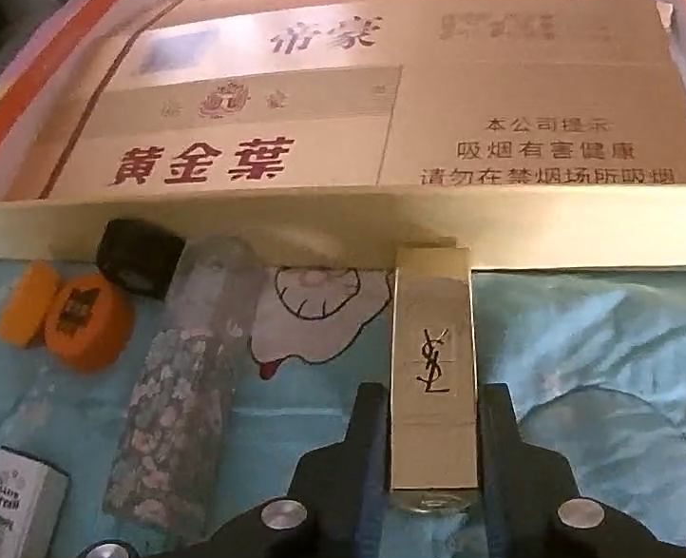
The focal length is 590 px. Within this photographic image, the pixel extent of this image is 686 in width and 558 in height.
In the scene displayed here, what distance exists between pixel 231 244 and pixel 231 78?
0.345 feet

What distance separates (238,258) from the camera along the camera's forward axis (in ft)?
0.52

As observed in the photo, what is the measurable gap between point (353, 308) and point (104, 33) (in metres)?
0.25

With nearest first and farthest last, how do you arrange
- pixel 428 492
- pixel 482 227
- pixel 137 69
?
pixel 428 492, pixel 482 227, pixel 137 69

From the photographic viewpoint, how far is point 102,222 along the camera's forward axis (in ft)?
0.56

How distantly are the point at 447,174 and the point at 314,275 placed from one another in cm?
5.1

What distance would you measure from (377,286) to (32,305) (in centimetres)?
11.6

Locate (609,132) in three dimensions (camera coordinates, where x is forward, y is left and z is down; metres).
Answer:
(0.169, -0.084, -0.047)

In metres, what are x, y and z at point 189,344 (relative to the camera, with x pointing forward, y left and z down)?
(0.144, 0.039, 0.017)

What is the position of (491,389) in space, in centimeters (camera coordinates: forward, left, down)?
(11.6, -3.0, 2.3)

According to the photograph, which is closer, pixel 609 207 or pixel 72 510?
pixel 609 207

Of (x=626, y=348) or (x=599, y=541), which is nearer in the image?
(x=599, y=541)

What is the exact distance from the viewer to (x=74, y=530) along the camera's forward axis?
14.0cm

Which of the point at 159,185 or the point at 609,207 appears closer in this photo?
the point at 609,207

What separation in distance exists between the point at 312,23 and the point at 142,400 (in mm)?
179

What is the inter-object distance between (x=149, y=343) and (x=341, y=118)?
100mm

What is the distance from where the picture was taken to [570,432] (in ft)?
0.40

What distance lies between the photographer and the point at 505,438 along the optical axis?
3.88 inches

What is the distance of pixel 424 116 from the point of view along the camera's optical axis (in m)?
0.19

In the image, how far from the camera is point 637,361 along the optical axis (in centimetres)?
12.5

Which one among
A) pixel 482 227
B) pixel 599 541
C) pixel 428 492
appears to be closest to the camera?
pixel 599 541

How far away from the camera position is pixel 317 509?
0.08m

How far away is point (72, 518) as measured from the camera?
0.14 meters
